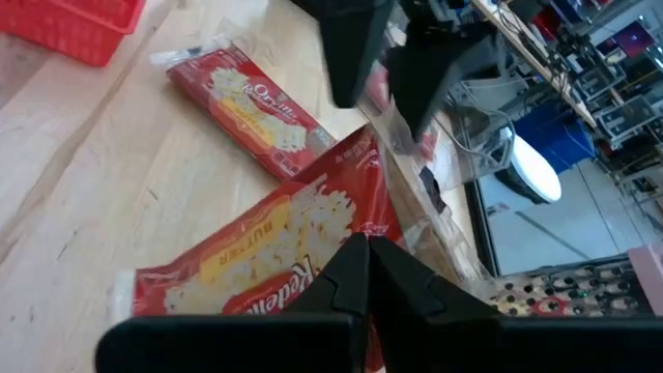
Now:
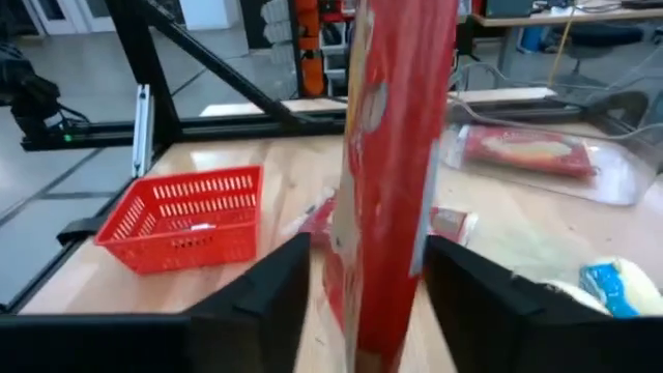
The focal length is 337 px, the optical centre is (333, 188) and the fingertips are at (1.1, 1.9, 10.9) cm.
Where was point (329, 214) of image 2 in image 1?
[215, 70]
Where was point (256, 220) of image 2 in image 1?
[129, 29]
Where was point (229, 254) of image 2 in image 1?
[68, 46]
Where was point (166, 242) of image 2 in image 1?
out of view
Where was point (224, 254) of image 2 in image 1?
[60, 41]
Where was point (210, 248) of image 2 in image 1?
[41, 22]
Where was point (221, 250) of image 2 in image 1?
[58, 34]
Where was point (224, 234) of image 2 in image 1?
[72, 20]
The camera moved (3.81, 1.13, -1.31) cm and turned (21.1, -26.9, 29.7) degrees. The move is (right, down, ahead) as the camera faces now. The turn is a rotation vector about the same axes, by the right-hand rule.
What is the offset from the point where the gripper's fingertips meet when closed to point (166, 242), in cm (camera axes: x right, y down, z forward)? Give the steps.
Match in image 1: out of view, so can't triangulate
Depth by eye ≈ 31.3 cm
Right of the camera ≈ -15.7 cm
Down from the camera ≈ 5.1 cm
Offset = (right, down, depth) - fingertips = (-15.7, 5.1, 31.3) - (1.1, 1.9, 10.9) = (-16.8, 3.2, 20.4) cm
Is that point where the fingertips would close? no
